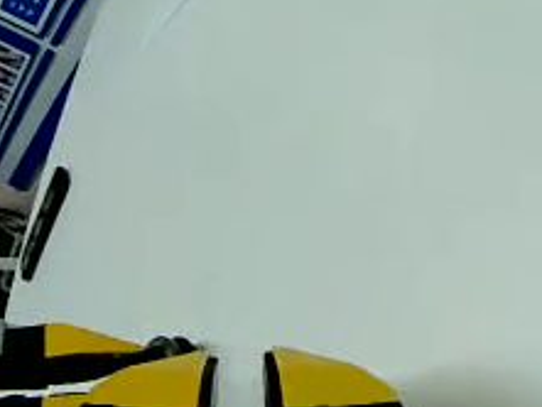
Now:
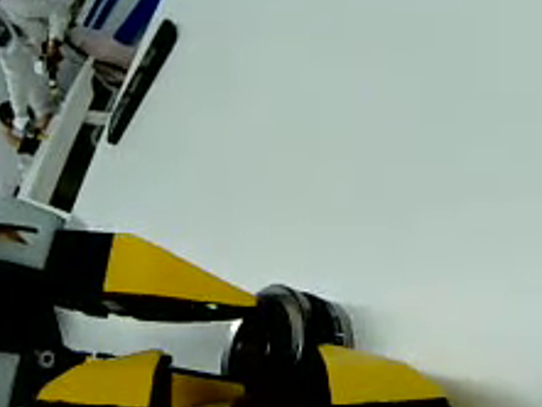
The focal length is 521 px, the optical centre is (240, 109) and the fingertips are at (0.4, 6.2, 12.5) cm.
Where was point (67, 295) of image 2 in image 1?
[18, 374]
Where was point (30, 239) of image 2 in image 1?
out of view
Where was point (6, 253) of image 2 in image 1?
out of view
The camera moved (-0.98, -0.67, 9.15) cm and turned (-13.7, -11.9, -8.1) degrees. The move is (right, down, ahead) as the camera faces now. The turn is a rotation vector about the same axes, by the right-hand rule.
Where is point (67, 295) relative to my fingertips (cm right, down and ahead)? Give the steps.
Same point in image 1: (18, 374)
Lens distortion: too large to triangulate
Depth ≈ 15.5 cm
Right of the camera ≈ -5.6 cm
Down from the camera ≈ 6.0 cm
From the fingertips = (right, down, depth) − fingertips = (-5.6, 6.0, 15.5) − (0.4, 6.2, 12.5) = (-6.0, -0.2, 3.0) cm
If I closed now, would that point be between the fingertips? no
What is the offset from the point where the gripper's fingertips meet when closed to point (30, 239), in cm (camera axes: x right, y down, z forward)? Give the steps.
Same point in image 1: out of view, so can't triangulate
Depth ≈ 16.1 cm
Right of the camera ≈ -7.0 cm
Down from the camera ≈ 4.3 cm
From the fingertips = (right, down, depth) − fingertips = (-7.0, 4.3, 16.1) − (0.4, 6.2, 12.5) = (-7.4, -1.9, 3.6) cm
If I closed now, would that point be between the fingertips? no
